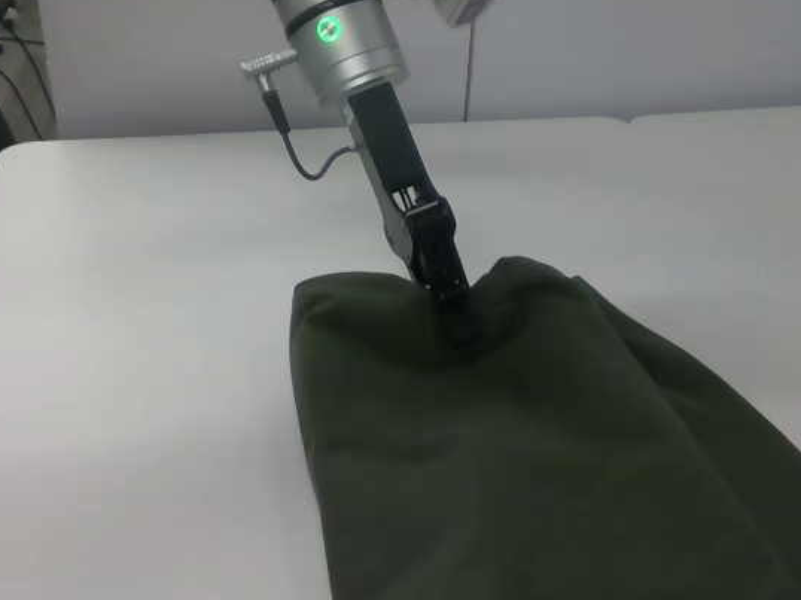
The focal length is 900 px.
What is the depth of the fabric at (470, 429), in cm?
47.2
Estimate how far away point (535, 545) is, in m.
0.403
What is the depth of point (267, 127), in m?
0.897
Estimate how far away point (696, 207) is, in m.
0.732
